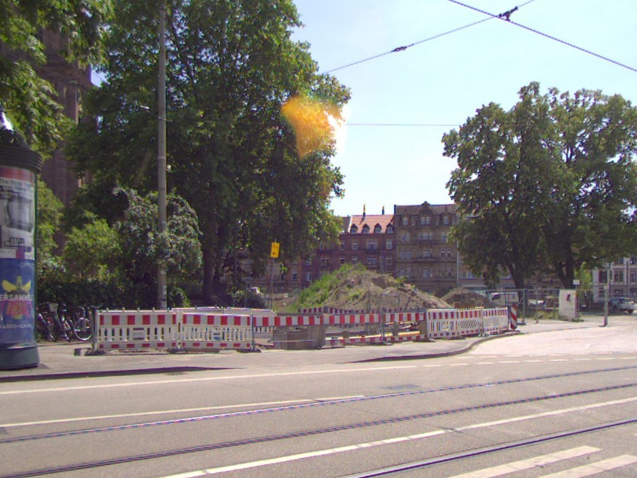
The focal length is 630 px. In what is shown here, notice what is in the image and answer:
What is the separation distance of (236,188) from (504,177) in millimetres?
41819

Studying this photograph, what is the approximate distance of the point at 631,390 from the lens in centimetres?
941

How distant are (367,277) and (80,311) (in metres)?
34.2

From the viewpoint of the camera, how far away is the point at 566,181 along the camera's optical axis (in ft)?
177

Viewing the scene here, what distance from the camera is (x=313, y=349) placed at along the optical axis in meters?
16.5

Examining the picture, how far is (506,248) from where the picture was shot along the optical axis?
59.4m

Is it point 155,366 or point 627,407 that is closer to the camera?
point 627,407

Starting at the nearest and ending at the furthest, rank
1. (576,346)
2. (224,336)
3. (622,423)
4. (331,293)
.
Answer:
(622,423) < (576,346) < (224,336) < (331,293)

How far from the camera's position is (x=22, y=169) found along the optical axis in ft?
42.3

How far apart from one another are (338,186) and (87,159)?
13567mm

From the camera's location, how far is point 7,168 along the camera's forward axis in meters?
12.6

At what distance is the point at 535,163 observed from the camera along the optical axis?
5531 cm

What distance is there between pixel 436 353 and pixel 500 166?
48690mm

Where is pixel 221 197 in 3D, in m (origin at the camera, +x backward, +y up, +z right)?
(-29.44, 1.85, -4.58)

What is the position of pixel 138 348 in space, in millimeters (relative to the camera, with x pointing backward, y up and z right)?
(-18164, -3115, -5335)

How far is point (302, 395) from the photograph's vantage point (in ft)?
29.6

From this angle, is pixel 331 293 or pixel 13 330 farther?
pixel 331 293

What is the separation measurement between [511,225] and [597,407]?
53265mm

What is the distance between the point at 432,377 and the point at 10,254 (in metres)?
8.65

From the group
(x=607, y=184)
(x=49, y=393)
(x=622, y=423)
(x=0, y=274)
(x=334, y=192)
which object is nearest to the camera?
(x=622, y=423)

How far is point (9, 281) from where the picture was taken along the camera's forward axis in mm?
12399

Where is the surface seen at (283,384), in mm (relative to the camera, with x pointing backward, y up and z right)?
(-10082, -2281, -578)

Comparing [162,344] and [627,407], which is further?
[162,344]
